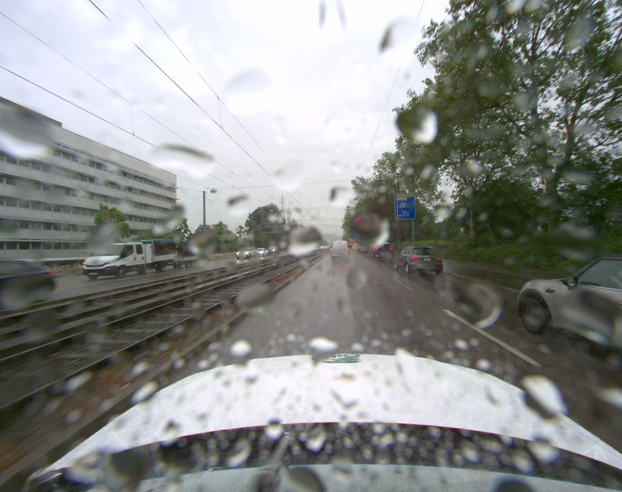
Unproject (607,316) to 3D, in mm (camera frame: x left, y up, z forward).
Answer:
(-3656, -852, 3400)

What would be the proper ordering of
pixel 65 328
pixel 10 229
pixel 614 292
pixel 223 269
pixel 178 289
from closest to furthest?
pixel 614 292 < pixel 65 328 < pixel 178 289 < pixel 223 269 < pixel 10 229

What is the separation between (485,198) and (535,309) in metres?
20.4

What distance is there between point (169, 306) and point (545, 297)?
334 inches

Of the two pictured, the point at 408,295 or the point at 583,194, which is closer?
the point at 408,295

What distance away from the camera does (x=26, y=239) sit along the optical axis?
53220mm

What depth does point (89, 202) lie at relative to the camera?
65.3m

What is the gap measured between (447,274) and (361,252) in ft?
102

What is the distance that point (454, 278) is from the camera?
12303mm

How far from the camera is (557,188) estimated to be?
1303cm

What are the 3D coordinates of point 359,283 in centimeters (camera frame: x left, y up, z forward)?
(-187, -141, 1121)

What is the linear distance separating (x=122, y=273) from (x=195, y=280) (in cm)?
647

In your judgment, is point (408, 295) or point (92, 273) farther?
point (92, 273)

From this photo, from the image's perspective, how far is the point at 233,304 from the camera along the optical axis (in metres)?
7.77

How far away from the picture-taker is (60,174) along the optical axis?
194 ft

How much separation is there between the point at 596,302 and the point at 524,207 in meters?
20.0

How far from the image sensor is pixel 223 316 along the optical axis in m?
6.65

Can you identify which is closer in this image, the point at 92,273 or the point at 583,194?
the point at 583,194

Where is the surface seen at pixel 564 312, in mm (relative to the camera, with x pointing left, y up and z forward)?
(-3681, -960, 4058)

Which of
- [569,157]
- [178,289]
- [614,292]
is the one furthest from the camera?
[569,157]

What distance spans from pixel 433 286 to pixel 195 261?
22.4 m

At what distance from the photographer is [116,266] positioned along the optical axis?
18.6m

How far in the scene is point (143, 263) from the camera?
21.0 metres
